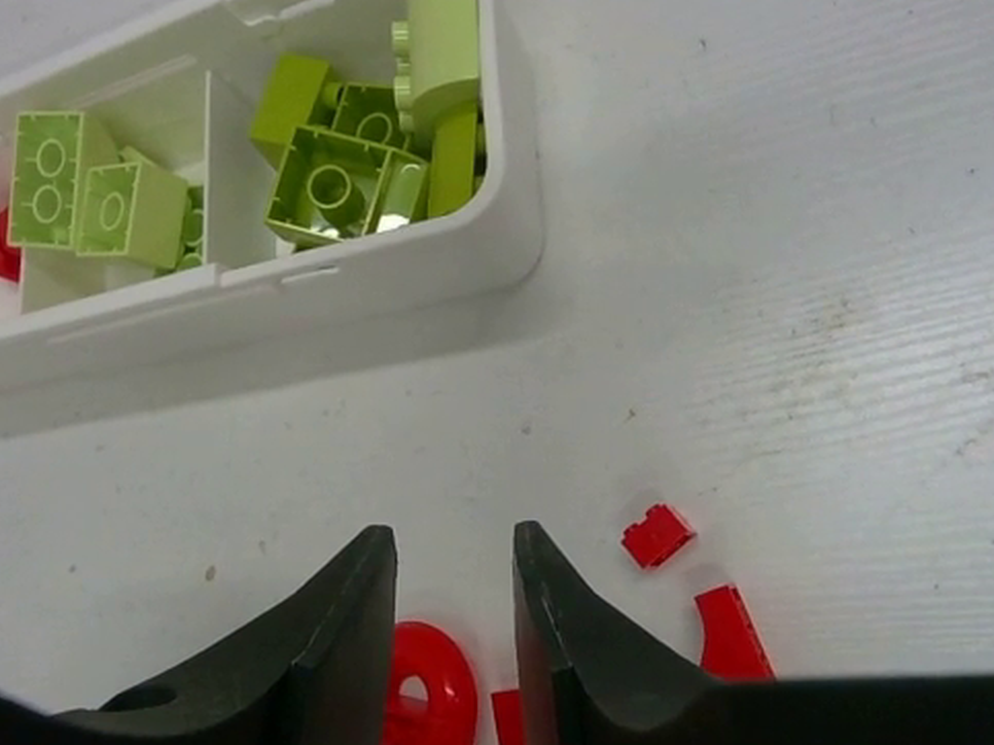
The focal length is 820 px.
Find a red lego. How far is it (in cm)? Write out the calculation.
Position in the image: (657, 538)
Edges: (632, 558), (678, 517)
Span in pixels = sqrt((678 - 632)^2 + (558 - 517)^2) = 62 px
True span ≈ 1.6 cm
Depth = focal length * true span / span in pixels = 820 * 1.6 / 62 = 21.2 cm
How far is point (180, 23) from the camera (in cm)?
25.5
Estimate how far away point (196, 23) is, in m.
0.255
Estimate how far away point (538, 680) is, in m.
0.090
